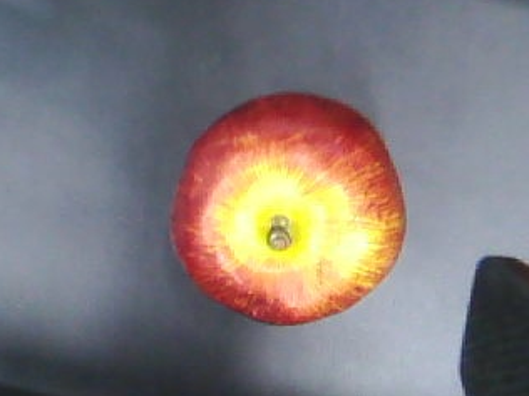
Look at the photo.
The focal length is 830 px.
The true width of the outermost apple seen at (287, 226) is 7.0 centimeters.
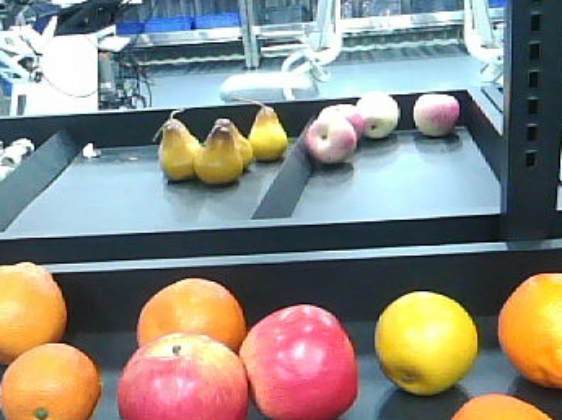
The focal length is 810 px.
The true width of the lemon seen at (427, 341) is 8.4 centimeters.
